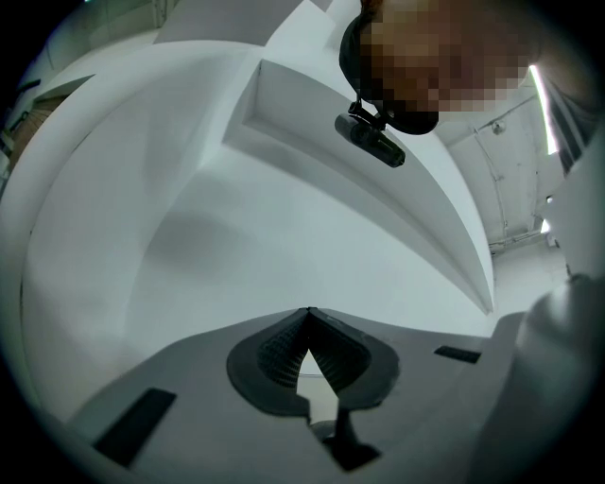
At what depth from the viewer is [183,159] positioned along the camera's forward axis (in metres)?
0.164

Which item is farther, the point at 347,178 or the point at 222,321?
the point at 347,178

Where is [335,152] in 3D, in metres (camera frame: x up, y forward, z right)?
(0.244, 0.354, 0.086)

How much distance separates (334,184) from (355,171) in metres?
0.103

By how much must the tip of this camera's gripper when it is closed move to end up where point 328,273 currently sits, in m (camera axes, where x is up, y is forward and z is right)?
(-0.017, 0.185, 0.044)

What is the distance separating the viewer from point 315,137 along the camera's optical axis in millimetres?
328

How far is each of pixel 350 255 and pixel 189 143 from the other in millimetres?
378

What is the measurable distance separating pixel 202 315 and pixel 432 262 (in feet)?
2.575

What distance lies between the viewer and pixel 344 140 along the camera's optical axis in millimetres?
312

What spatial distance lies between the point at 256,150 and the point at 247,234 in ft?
0.676

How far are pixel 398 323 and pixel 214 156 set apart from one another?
2.101 feet

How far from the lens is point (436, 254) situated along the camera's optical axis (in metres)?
0.520

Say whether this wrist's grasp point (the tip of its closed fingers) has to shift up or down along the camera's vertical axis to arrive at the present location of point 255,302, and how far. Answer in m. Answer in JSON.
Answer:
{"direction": "down", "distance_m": 0.054}

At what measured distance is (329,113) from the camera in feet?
0.852

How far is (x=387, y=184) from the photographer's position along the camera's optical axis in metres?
0.391

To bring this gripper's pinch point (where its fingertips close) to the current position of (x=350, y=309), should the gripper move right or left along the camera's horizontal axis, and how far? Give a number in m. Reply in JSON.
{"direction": "right", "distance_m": 0.096}

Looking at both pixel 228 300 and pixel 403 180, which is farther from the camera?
pixel 403 180

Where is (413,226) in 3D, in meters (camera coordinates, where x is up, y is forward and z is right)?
(0.055, 0.471, 0.424)

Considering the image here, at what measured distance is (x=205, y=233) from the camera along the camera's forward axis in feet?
0.733

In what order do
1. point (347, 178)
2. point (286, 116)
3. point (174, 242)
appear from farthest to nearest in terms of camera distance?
1. point (347, 178)
2. point (286, 116)
3. point (174, 242)

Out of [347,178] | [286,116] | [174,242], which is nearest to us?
[174,242]

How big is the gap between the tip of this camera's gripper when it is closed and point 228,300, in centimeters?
17.9

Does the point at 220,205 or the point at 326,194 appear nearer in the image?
the point at 220,205

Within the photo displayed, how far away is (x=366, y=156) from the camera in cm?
33.2

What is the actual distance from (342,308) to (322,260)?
116 millimetres

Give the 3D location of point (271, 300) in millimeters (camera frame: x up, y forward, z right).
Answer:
(-107, 242, -58)

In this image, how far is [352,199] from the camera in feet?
1.206
